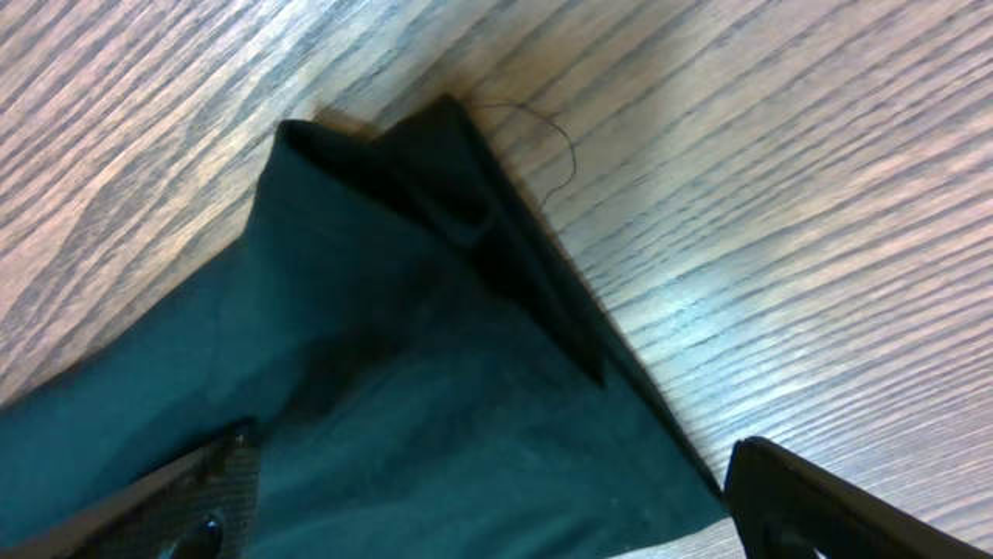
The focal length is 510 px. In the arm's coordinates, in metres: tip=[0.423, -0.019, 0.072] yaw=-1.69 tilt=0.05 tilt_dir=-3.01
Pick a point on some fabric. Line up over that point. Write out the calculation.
Fabric: pixel (391, 326)
Spot straight below the gripper: (490, 289)
Offset right in the picture ≈ -0.032 m
Offset up in the picture ≈ -0.015 m
Picture right, in the arm's axes = (cos(yaw), sin(yaw)) = (cos(-1.69), sin(-1.69)) = (-0.119, -0.993)
Picture up, in the arm's axes = (-sin(yaw), cos(yaw)) = (0.993, -0.119)
Move = offset right × picture right + offset up × picture up = -0.032 × (-0.119, -0.993) + (-0.015) × (0.993, -0.119) = (-0.011, 0.034) m
Goal = tip + move = (0.423, -0.019) + (-0.011, 0.034) = (0.412, 0.015) m
Distance to move = √((-0.011)² + 0.034²) = 0.036 m
Already lined up (within 0.02 m)? 0.036 ≥ 0.02, so no
